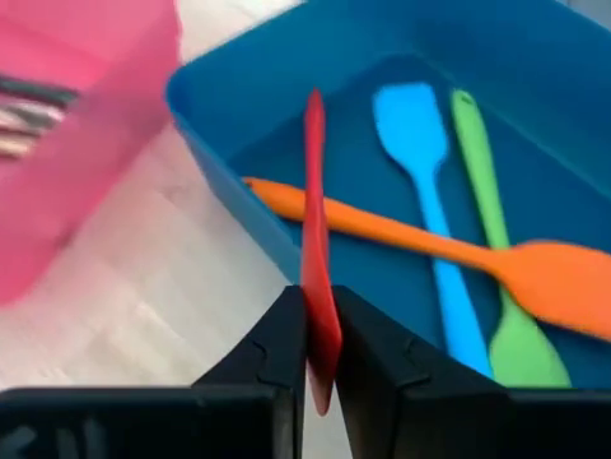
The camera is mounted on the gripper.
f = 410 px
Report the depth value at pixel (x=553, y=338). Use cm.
about 20 cm
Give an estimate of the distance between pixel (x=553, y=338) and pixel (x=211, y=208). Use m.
about 0.18 m
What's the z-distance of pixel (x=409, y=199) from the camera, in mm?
about 233 mm
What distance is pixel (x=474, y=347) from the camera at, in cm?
about 19 cm
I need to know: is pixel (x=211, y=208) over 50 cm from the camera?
no
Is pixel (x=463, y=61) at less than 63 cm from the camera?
yes
